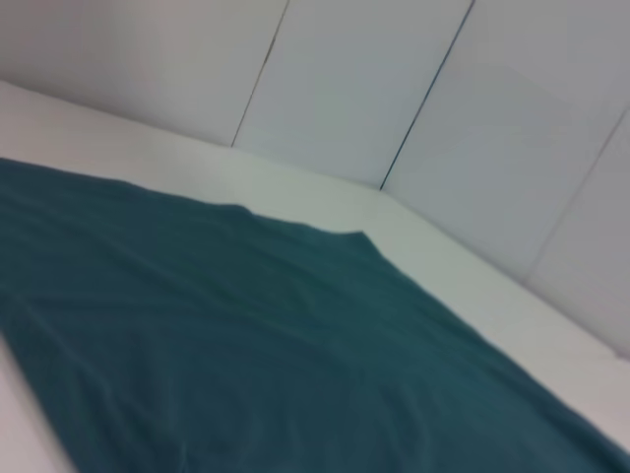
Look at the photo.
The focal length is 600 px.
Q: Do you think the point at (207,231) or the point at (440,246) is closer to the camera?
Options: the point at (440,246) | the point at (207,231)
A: the point at (207,231)
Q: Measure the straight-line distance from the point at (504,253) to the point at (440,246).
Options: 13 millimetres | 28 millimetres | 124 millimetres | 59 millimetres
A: 124 millimetres
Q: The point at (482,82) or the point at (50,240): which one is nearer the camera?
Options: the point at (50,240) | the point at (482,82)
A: the point at (50,240)
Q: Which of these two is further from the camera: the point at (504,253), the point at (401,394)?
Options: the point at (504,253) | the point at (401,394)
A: the point at (504,253)
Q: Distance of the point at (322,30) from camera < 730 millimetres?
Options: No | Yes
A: No
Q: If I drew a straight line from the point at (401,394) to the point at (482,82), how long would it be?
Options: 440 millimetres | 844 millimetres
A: 844 millimetres
